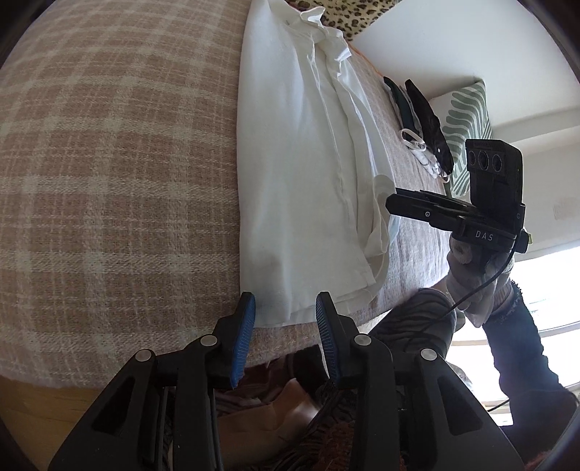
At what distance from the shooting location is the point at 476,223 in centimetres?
14.2

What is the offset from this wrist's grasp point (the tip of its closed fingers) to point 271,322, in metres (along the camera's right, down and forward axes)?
(-0.009, 0.015, 0.000)

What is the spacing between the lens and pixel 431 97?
26.28 inches

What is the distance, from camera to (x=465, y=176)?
2.904 feet

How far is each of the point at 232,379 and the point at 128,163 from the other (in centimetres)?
11.7

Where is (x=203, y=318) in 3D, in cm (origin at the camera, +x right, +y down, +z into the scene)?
(-4.4, 4.2, 11.0)

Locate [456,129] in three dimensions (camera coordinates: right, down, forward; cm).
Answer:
(71.3, -46.5, 63.1)

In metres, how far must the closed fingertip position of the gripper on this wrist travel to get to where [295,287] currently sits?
0.018

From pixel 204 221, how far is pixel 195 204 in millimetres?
11

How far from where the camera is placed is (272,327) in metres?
0.134

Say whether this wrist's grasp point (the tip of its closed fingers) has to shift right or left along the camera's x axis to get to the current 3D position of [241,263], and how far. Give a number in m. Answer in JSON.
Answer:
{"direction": "left", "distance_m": 0.025}

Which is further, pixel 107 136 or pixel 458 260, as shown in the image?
pixel 458 260

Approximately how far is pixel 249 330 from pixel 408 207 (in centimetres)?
17.5

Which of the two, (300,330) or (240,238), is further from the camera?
(300,330)

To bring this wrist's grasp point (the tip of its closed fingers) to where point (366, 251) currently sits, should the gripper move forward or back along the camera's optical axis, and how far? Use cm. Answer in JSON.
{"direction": "forward", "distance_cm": 6.5}

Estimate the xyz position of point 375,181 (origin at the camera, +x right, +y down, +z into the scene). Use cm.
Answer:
(9.2, -6.0, 20.9)

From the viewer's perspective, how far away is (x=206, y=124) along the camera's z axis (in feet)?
0.418

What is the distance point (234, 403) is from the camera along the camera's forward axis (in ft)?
1.118

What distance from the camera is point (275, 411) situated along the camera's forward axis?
351mm

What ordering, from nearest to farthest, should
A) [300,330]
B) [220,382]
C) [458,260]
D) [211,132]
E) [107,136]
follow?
[220,382] → [107,136] → [211,132] → [300,330] → [458,260]

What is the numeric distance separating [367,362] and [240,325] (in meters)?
0.053

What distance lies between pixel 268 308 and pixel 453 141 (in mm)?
979

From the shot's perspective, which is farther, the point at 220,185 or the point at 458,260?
the point at 458,260

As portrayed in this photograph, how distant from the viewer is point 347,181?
0.209 m

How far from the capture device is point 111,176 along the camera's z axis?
0.088 meters

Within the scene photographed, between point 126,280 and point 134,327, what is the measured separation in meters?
0.024

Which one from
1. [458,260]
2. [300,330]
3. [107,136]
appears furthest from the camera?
[458,260]
